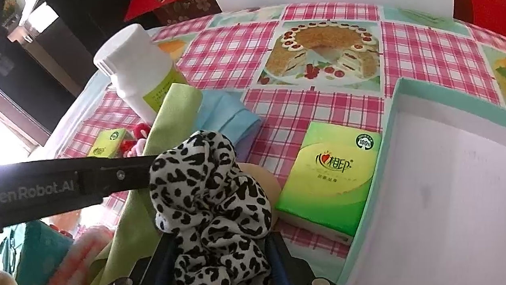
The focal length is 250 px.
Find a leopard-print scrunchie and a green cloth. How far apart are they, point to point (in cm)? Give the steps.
Leopard-print scrunchie: at (213, 207), depth ~ 11.6 cm
Green cloth: at (137, 236), depth ~ 12.9 cm
Gap across the image ~ 4.7 cm
Depth gap = 12.9 - 11.6 = 1.3 cm
Distance = sqrt(gap across the image**2 + depth gap**2) = sqrt(4.7**2 + 1.3**2) = 4.9 cm
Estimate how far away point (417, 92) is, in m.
0.115
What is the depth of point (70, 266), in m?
0.127
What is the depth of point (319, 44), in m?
0.207
